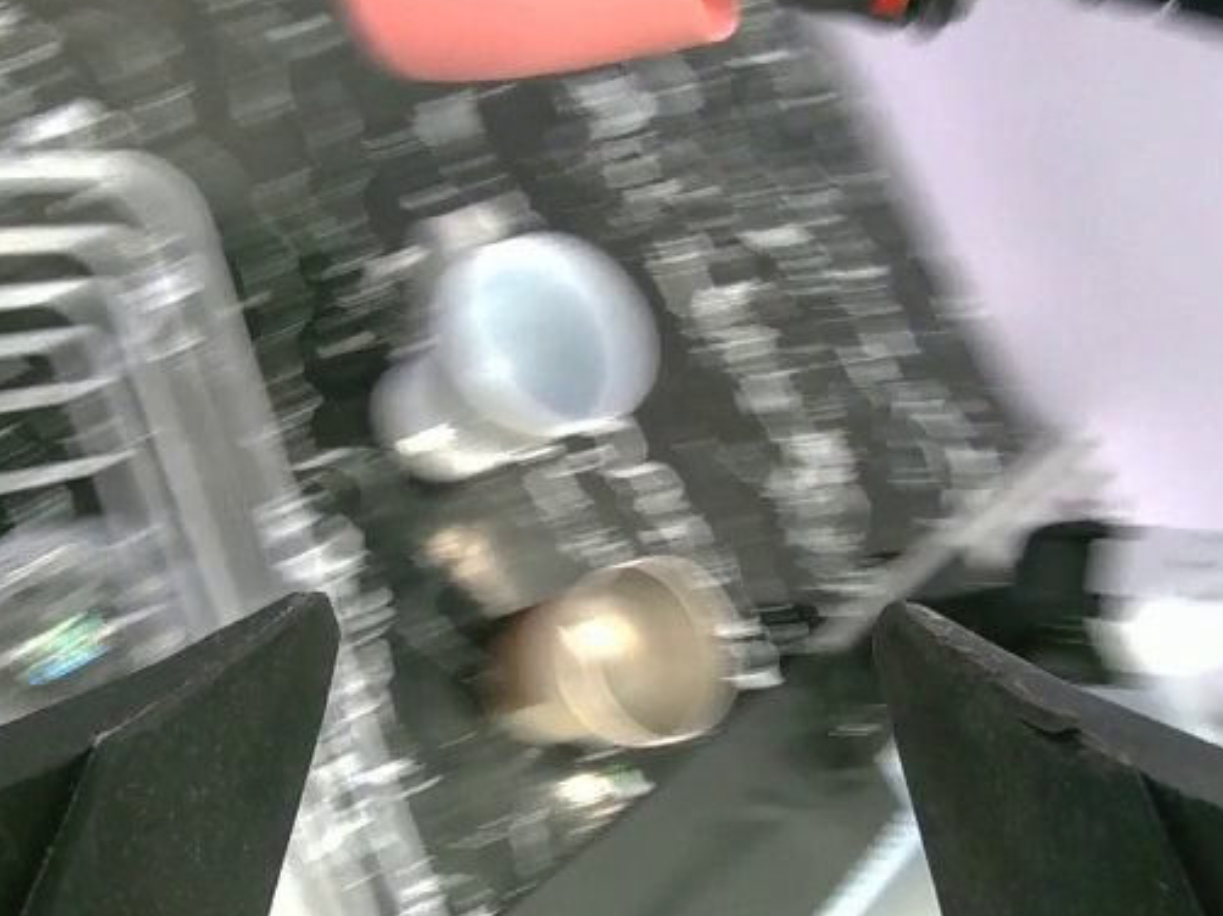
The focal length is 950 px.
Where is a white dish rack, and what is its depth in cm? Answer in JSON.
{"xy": [140, 344], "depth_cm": 39.4}
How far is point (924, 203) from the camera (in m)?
0.775
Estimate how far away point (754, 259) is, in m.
0.633
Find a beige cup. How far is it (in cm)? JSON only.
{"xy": [622, 661], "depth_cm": 44.9}
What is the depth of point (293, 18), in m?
0.481
